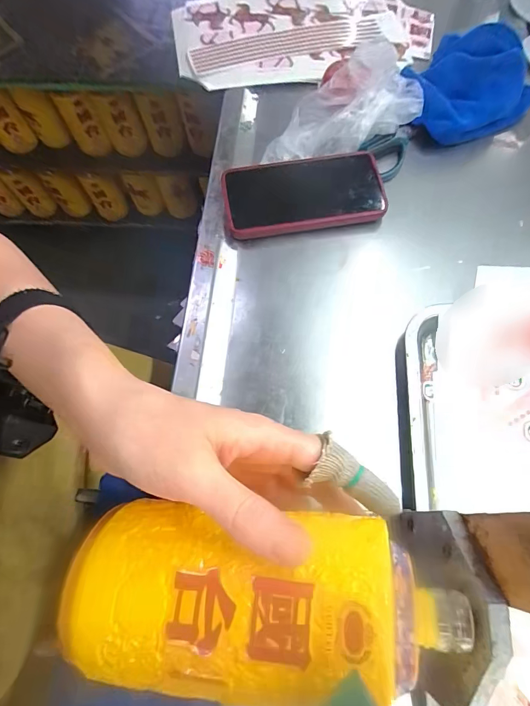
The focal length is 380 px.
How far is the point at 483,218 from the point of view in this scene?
0.432m

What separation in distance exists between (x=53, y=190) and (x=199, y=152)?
1.498ft

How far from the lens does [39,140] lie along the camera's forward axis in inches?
40.48

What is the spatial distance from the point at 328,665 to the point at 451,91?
0.583m

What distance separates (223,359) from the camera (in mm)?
351

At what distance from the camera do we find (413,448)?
0.977 ft

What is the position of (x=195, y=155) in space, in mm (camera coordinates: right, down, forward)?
(-169, -492, 996)

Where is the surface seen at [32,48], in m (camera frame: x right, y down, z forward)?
(-0.512, -0.673, 0.918)

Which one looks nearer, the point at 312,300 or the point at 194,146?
the point at 312,300

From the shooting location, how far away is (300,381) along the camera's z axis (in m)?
0.349

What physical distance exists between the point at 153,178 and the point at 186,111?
0.764 ft

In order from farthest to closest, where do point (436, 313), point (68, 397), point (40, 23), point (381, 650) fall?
point (40, 23) → point (436, 313) → point (68, 397) → point (381, 650)

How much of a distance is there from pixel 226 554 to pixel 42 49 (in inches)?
45.81

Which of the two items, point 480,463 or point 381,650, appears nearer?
point 381,650

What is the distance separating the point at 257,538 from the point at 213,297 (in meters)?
0.259

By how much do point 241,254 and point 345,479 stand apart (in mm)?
270

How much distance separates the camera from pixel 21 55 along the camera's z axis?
0.927 metres

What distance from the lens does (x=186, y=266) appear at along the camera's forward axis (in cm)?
131.7

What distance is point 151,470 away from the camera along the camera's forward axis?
164mm

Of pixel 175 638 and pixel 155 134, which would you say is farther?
pixel 155 134

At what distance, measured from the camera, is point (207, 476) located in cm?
16.0

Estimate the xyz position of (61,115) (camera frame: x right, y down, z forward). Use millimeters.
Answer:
(-473, -552, 955)

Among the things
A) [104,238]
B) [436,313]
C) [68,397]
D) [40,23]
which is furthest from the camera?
[104,238]
